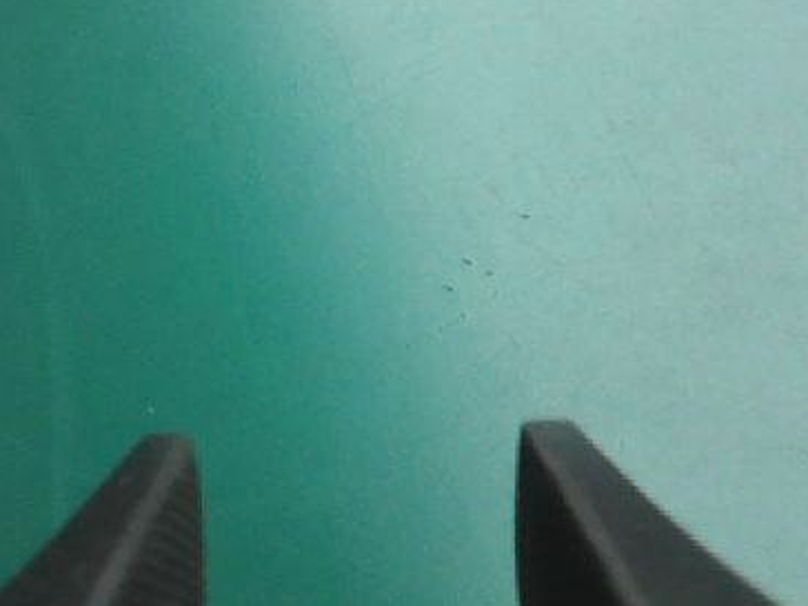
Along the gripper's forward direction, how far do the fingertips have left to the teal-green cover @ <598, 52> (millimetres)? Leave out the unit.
351
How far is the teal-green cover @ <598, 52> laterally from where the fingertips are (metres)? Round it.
right: 0.11
